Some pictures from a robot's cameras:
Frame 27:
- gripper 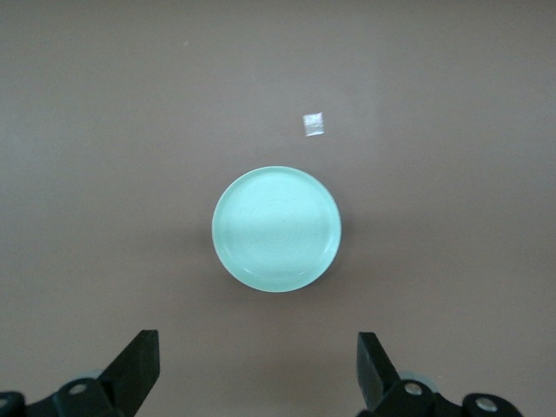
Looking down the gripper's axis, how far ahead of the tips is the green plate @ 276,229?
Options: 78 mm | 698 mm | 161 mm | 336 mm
336 mm
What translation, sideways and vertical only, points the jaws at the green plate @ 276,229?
4 mm right; 7 mm up
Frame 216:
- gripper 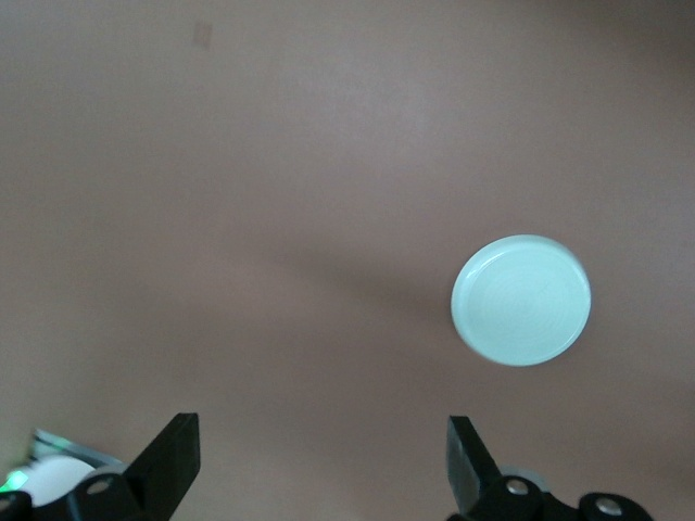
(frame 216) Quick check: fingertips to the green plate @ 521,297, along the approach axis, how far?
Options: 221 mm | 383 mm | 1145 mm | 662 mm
383 mm
